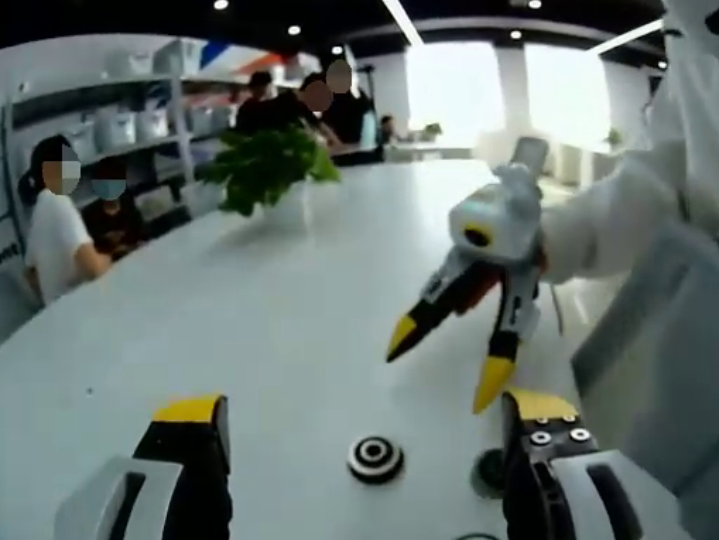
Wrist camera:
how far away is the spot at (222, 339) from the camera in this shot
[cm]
Its depth is about 38.5cm.
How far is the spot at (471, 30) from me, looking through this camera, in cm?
It's about 348.2cm away.
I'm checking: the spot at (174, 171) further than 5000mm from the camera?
No.
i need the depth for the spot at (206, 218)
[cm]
I'd say 109.4cm.
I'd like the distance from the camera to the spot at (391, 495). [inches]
It's 7.2in away.
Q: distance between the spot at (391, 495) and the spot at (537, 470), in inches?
Straight line: 7.0in.
